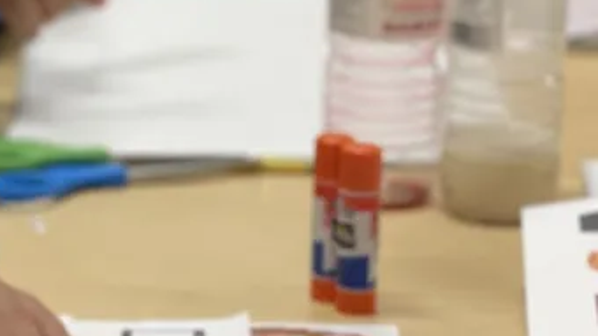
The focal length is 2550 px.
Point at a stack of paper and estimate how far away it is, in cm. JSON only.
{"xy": [183, 74], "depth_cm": 167.0}
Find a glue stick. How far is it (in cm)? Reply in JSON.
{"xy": [357, 227], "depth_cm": 127.0}
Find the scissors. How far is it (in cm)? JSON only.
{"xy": [85, 176], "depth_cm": 146.6}
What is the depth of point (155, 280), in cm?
132.6
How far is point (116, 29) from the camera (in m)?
1.783
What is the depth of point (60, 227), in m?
1.404
